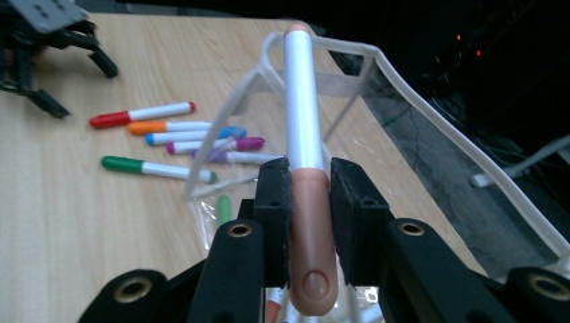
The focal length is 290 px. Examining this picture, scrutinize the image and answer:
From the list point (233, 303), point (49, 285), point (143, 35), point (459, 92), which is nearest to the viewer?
point (233, 303)

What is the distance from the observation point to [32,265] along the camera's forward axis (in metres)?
0.277

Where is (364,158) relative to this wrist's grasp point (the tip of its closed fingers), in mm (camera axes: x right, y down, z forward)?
(127, -13, 381)

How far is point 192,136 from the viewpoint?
1.305 ft

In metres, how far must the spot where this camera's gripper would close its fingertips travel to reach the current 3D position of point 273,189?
0.030

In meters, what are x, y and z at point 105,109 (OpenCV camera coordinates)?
(-0.245, -0.071, 0.397)

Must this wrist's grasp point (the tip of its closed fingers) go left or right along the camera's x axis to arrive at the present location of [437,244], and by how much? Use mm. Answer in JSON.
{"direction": "right", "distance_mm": 24}

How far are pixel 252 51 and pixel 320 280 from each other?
1.787 ft

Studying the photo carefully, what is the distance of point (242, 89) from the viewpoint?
0.765 feet

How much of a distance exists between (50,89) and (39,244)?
8.58 inches

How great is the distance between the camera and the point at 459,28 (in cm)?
142.7

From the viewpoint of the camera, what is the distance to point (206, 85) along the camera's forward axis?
0.479 meters

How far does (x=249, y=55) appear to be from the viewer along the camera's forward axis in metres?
0.556

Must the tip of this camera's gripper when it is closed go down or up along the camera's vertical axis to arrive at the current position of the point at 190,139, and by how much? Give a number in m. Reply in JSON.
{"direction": "up", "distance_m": 0.037}

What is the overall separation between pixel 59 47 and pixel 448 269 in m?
0.481

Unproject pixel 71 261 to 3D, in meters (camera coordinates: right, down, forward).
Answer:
(-0.211, 0.099, 0.288)

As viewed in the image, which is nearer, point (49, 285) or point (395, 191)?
point (49, 285)

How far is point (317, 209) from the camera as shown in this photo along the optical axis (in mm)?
96

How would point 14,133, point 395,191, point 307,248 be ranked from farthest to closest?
1. point 395,191
2. point 14,133
3. point 307,248

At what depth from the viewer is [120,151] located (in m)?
0.369

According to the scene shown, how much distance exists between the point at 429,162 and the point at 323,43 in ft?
4.787

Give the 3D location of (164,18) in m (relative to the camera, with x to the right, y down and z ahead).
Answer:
(-0.225, -0.270, 0.547)

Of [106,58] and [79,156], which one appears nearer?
[79,156]

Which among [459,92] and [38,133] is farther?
[459,92]

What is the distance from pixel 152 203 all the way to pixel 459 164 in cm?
169.3

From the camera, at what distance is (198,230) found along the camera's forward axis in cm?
34.2

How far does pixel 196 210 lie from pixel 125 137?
0.139 m
